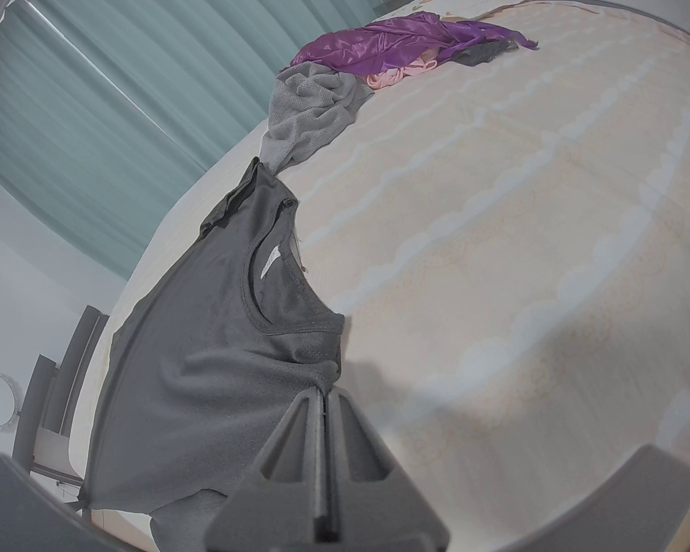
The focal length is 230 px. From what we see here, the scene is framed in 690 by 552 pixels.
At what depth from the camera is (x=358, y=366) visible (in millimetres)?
126

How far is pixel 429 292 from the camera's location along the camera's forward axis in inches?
4.97

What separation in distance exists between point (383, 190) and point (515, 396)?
171mm

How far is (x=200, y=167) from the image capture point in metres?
1.41

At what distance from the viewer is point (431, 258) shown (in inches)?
5.38

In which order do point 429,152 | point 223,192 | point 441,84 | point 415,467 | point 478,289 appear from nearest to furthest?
point 415,467, point 478,289, point 429,152, point 441,84, point 223,192

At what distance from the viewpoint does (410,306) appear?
0.421ft

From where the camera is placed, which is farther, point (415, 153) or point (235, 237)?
point (235, 237)

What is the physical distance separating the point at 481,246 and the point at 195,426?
0.24 metres

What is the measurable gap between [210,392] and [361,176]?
0.24 meters

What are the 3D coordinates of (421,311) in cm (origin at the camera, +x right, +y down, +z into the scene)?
(4.1, 1.9, 12.3)

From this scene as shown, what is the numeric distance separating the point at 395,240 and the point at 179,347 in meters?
0.25

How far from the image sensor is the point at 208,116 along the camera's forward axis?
116.5 centimetres

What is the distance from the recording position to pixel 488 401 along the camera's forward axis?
8.5 cm

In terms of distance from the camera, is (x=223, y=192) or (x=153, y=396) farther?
(x=223, y=192)

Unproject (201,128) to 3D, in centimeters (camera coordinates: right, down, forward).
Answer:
(-93.1, -98.5, 120.7)

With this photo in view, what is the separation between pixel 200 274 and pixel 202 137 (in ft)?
5.06

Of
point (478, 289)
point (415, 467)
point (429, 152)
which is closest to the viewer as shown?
point (415, 467)

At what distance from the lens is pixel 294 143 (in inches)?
11.75

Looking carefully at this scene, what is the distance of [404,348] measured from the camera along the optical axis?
118 millimetres

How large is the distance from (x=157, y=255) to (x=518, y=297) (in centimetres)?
86.7

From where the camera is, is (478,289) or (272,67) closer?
(478,289)

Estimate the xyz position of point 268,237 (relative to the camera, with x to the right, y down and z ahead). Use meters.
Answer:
(-0.081, -0.041, 0.237)
